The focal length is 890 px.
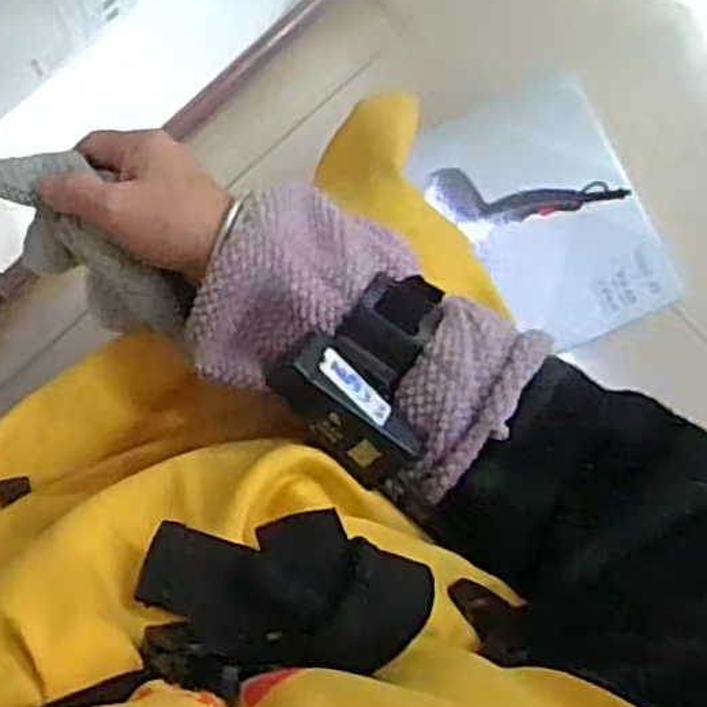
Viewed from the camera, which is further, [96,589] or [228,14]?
[228,14]

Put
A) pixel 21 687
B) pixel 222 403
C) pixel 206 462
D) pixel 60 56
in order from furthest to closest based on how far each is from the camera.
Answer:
pixel 60 56 → pixel 222 403 → pixel 206 462 → pixel 21 687

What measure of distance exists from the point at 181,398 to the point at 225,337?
111 millimetres

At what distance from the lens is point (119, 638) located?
0.29 metres

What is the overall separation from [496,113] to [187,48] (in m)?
0.32

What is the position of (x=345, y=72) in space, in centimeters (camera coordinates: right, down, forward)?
(-1.1, -30.7, 96.3)

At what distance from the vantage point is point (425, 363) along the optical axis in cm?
39.8

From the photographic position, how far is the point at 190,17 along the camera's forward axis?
33.62 inches

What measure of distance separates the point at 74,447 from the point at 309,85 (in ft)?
1.89

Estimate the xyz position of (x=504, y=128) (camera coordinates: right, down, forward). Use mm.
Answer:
(142, -221, 890)

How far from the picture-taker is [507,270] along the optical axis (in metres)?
0.90

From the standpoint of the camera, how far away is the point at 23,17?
634mm

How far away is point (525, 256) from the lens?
89.0cm

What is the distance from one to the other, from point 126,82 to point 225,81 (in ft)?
0.46

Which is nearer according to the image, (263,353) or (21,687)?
(21,687)

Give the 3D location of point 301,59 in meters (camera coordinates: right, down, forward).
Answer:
(-0.058, -0.323, 0.958)

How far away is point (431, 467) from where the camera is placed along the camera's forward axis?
0.40 metres

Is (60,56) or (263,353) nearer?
(263,353)

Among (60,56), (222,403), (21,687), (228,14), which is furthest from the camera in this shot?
(228,14)

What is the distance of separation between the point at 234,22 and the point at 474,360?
0.61m

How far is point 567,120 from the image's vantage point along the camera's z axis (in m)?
0.90

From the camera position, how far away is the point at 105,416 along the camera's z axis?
50.9cm

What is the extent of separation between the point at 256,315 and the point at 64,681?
18.3 centimetres
